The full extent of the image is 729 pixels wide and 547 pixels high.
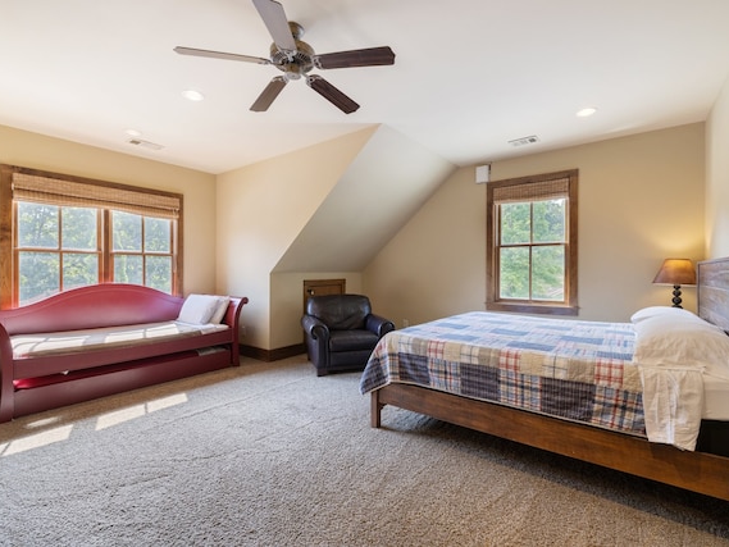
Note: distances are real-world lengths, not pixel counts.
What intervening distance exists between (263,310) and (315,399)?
1.80m

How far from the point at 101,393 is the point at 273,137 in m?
3.05

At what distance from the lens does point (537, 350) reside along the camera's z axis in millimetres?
2036

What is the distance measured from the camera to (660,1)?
177cm

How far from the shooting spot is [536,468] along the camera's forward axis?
2021 mm

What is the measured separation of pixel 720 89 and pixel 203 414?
196 inches

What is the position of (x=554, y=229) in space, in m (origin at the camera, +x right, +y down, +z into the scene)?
(2.36, -0.54, 4.09)

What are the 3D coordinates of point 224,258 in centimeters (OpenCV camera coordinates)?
(-209, -23, 519)

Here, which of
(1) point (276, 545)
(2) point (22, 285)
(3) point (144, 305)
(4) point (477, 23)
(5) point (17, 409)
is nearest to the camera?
(1) point (276, 545)

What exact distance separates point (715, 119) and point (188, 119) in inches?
187

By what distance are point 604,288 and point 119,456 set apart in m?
4.63

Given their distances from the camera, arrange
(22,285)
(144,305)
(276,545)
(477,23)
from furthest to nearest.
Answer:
1. (144,305)
2. (22,285)
3. (477,23)
4. (276,545)

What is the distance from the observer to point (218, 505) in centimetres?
177

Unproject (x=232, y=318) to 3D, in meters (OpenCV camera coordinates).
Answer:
(-1.62, 0.56, 4.27)

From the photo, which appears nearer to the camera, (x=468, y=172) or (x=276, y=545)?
(x=276, y=545)

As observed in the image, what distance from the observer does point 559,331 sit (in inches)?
104

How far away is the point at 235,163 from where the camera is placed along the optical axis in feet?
15.6

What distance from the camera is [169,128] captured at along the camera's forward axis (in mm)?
3561

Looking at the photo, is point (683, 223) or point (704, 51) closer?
point (704, 51)

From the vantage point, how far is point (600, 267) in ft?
12.2

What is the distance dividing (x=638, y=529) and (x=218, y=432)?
8.45 feet

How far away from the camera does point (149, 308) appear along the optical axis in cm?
441

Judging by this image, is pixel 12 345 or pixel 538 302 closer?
pixel 12 345
